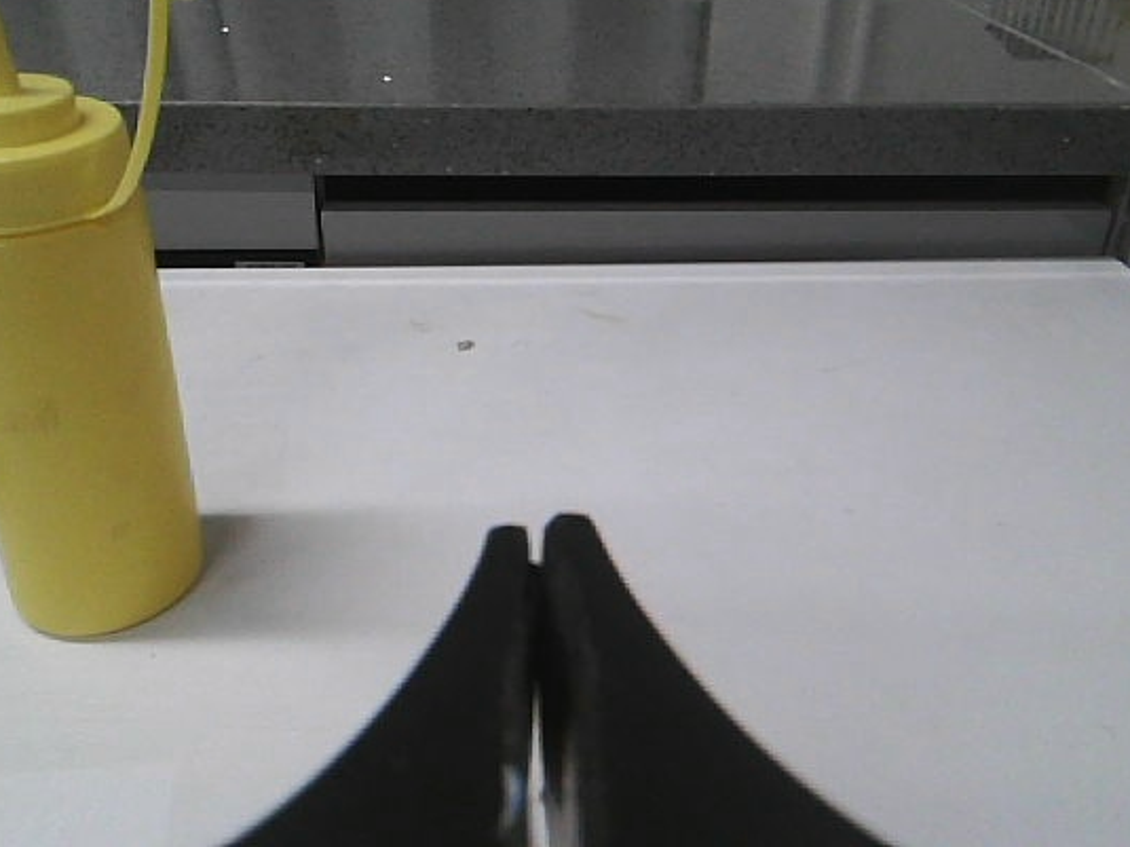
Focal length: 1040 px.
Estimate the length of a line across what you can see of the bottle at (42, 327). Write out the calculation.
True span ≈ 17.6 cm
Endpoints: (41, 630), (43, 74)
Span in pixels = √((43 − 41)² + (630 − 74)²) = 556 px
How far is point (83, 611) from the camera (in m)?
0.335
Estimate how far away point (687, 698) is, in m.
0.079
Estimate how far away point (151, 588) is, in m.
0.344
